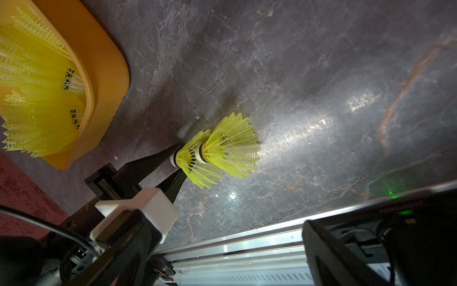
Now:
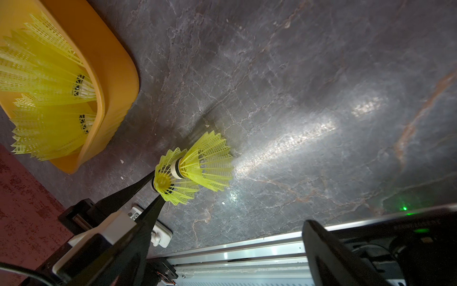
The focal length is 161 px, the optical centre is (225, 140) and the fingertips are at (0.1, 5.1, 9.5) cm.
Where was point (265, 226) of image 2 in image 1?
[258, 217]
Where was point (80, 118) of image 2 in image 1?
[71, 113]
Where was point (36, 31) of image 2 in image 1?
[23, 25]
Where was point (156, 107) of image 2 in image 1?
[147, 100]
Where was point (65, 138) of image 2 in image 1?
[56, 133]
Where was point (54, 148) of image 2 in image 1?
[45, 143]
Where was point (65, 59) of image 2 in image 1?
[53, 53]
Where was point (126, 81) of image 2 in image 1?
[115, 74]
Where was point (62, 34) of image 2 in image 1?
[50, 28]
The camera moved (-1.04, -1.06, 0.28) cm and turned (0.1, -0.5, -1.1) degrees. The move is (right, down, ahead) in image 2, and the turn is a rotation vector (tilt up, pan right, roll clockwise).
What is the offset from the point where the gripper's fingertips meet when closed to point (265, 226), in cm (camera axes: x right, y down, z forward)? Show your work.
In image 1: (258, 217)
Lens distortion: small
Corrected for the turn = (258, 217) rotated by (-0.1, 0.5, 1.1) degrees = (258, 218)
Shift in y = 218 - 226 = -8 px, too small to triangulate
Depth by eye ≈ 24.8 cm
Right of the camera ≈ 6.2 cm
Down from the camera ≈ 12.5 cm
From the fingertips = (right, down, depth) - fingertips = (6.2, 12.5, 24.8) - (0.1, 5.1, 9.5) = (6.1, 7.4, 15.3) cm
Between the fingers? no
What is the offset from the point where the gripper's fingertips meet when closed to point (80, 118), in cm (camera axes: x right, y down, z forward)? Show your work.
In image 1: (71, 113)
Lens distortion: small
Corrected for the turn = (71, 113) rotated by (-0.1, 0.5, 1.1) degrees = (74, 111)
Shift in y = 111 - 118 = -7 px, too small to triangulate
Depth by eye ≈ 21.8 cm
Right of the camera ≈ -19.7 cm
Down from the camera ≈ -2.7 cm
From the fingertips = (right, down, depth) - fingertips = (-19.7, -2.7, 21.8) - (0.1, 5.1, 9.5) = (-19.8, -7.8, 12.3) cm
Between the fingers? no
